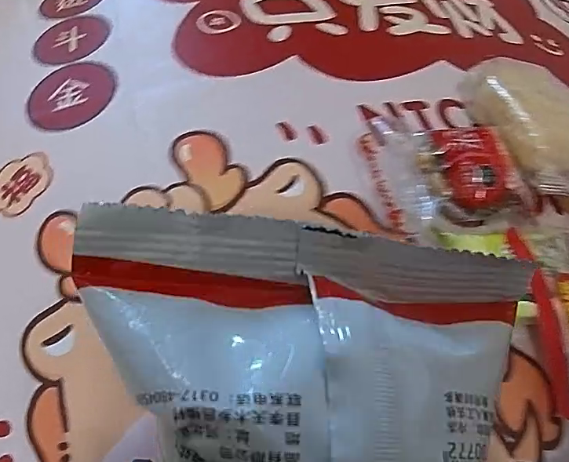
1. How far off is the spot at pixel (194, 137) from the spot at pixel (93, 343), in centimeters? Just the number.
11.3
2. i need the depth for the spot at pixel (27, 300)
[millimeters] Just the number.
182
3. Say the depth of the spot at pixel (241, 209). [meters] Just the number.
0.211
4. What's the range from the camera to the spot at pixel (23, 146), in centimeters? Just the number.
23.2
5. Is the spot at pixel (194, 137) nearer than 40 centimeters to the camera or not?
yep
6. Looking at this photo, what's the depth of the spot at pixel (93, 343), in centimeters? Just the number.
17.3
